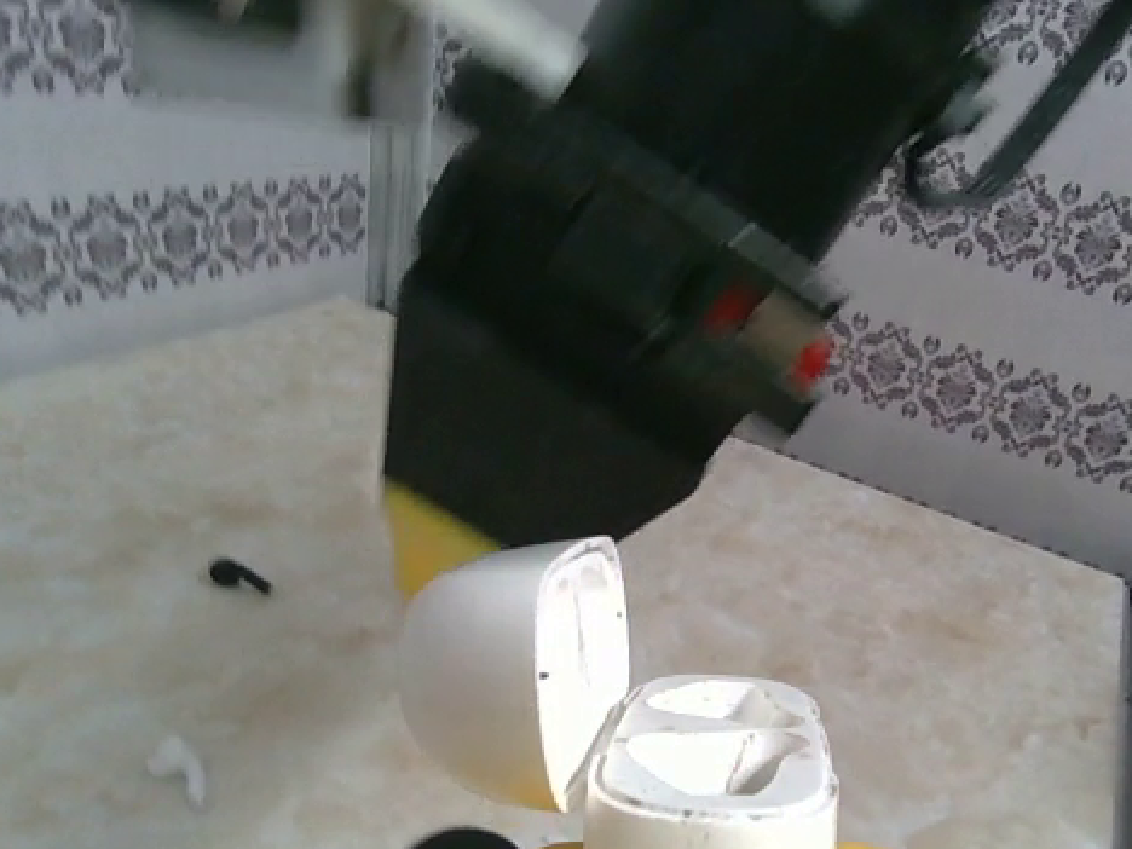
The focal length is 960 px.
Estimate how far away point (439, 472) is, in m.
0.16
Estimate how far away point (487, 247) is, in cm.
14.8
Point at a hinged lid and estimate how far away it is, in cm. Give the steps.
Pixel: (511, 666)
Edge pixels: (513, 550), (513, 804)
Span in the image = 804 - 550 = 254 px
True span: about 2.1 cm
Distance from the camera = focal length * true span / span in the image = 960 * 2.1 / 254 = 7.9 cm
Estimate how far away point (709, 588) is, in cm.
56.2
